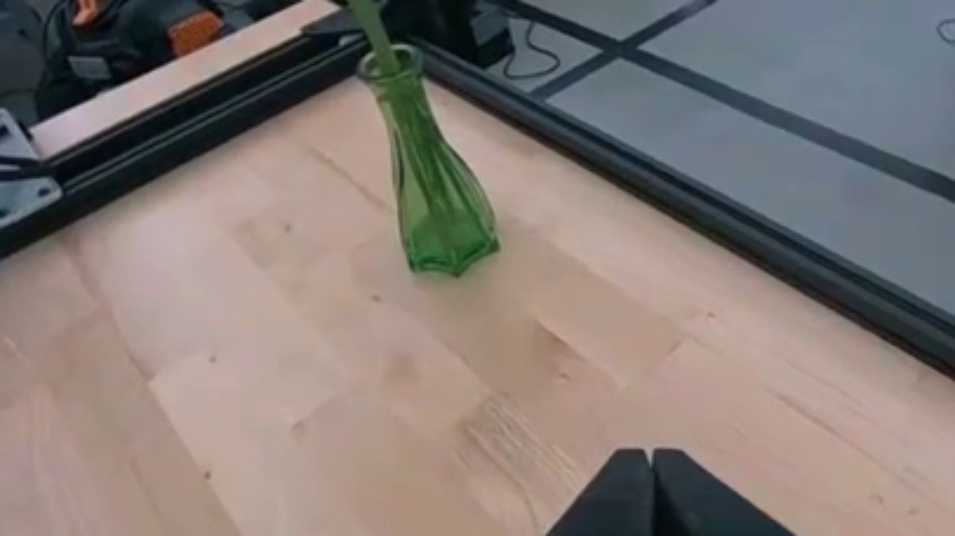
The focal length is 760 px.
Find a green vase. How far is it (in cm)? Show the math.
Pixel: (445, 212)
Endpoints: (401, 46), (459, 274)
Span in the image = √((459 - 401)² + (274 - 46)²) = 235 px
Physical span ≈ 13.3 cm
Distance from the camera = focal length · physical span / span in the image = 760 · 13.3 / 235 = 43.0 cm
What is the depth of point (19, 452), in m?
0.418
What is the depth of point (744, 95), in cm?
221.5
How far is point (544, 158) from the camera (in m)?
0.533
